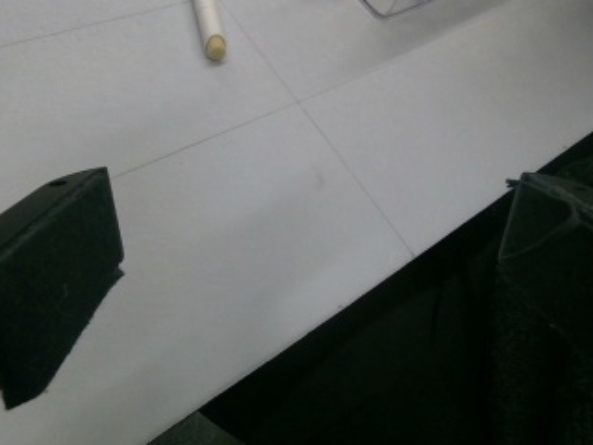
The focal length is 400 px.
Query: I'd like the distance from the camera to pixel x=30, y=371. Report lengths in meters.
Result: about 0.065 meters
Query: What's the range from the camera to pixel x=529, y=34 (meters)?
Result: about 0.316 meters
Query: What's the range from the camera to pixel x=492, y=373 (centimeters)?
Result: about 24.0 centimeters
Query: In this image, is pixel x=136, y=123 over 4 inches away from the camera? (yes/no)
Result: yes
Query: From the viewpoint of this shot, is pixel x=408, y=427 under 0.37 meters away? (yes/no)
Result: yes
